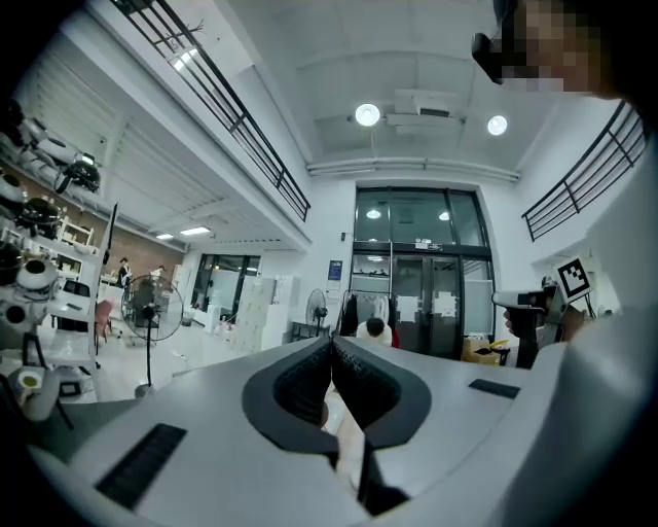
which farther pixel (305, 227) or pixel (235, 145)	pixel (305, 227)
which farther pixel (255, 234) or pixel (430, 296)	pixel (255, 234)
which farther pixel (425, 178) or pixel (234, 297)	pixel (234, 297)
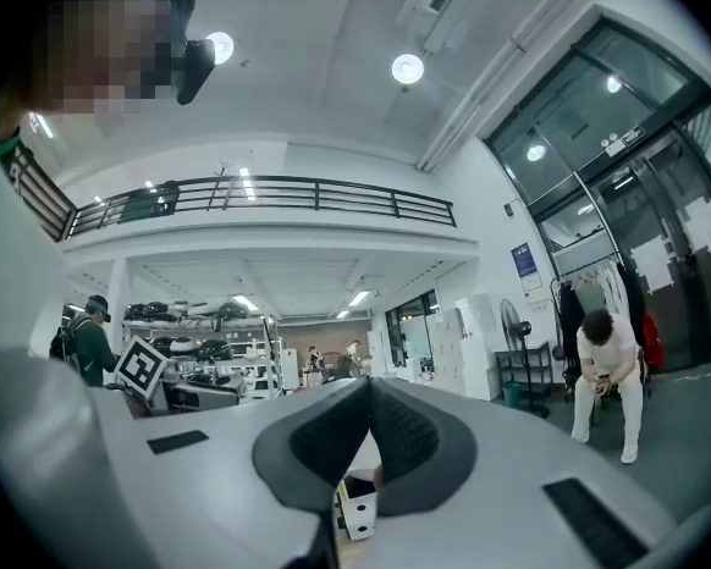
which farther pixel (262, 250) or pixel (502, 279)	pixel (502, 279)
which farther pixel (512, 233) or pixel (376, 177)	pixel (376, 177)
